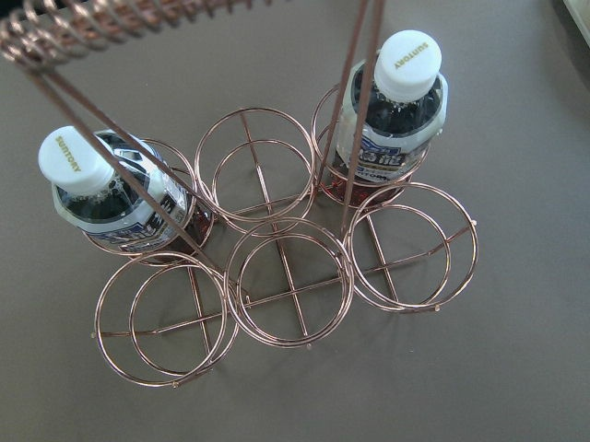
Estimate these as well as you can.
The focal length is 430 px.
(1) Which of these two is further from the camera: the spot at pixel (310,21), the spot at pixel (270,274)?
Solution: The spot at pixel (310,21)
(2) How far from the camera would you say the spot at pixel (243,167) is? A rough figure will do.
Solution: About 0.43 m
(3) Checking: how far is the spot at pixel (181,110) from my camera right now? A rough figure will do.
Solution: About 0.44 m
(4) From where this photo was taken, how far away is the spot at pixel (473,322)? A rough figure will do.
Solution: About 0.38 m
(5) Checking: how far is the spot at pixel (378,301) from my camera right now? A rough figure will do.
Solution: About 0.39 m
